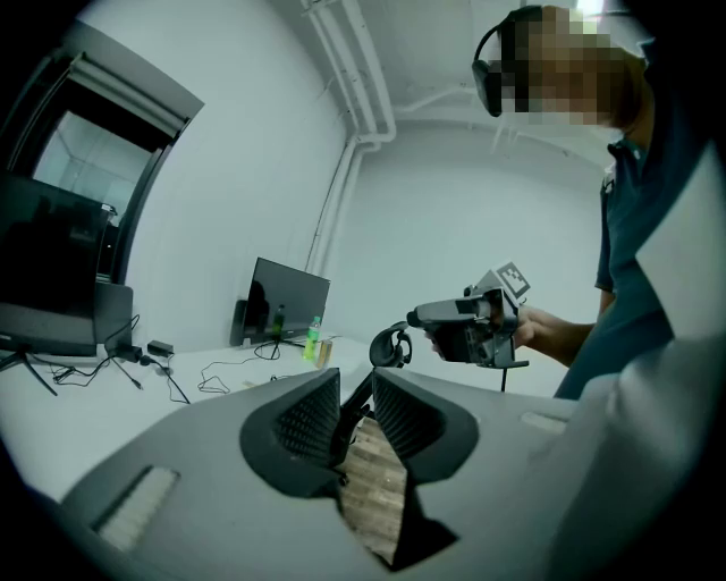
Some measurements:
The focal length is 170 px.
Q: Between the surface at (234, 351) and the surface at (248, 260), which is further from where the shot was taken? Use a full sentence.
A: Comparing the surface at (234, 351) and the surface at (248, 260), the more distant object is the surface at (248, 260).
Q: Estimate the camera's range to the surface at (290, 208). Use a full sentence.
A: The surface at (290, 208) lies at roughly 42 inches from the camera.
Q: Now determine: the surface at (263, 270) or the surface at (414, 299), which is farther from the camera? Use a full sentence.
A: Depth comparison of the surface at (263, 270) and the surface at (414, 299): the farther is the surface at (414, 299).
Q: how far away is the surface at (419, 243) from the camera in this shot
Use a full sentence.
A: The z-distance from the camera to the surface at (419, 243) is 55 inches.
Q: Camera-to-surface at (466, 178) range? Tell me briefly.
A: The scene depth at the surface at (466, 178) is 53 inches.
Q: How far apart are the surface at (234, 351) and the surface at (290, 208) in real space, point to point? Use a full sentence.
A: The distance from the surface at (234, 351) to the surface at (290, 208) is 37 inches.
